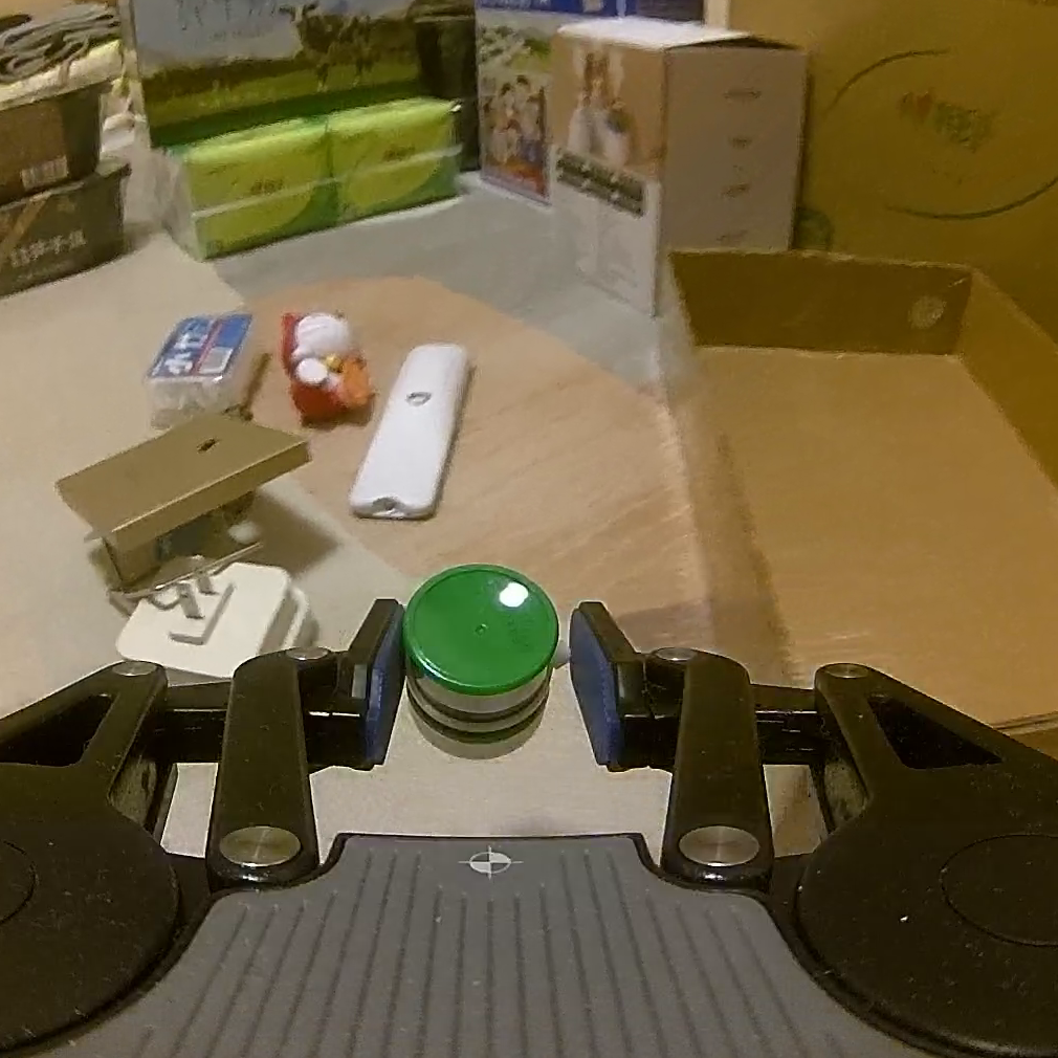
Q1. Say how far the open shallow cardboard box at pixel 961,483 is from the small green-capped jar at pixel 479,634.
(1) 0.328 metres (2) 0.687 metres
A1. 1

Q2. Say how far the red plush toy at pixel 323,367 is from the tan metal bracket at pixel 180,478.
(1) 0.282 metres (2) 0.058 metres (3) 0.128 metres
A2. 3

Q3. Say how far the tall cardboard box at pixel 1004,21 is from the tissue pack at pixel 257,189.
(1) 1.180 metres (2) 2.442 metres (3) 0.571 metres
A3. 3

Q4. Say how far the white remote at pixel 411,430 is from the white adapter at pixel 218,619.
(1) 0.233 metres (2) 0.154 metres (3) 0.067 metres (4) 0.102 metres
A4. 2

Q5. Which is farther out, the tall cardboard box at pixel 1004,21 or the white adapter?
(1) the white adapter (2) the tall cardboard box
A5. 2

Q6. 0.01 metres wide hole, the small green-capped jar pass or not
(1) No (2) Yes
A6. 1

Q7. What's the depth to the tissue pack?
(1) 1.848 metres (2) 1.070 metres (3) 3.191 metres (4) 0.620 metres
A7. 4

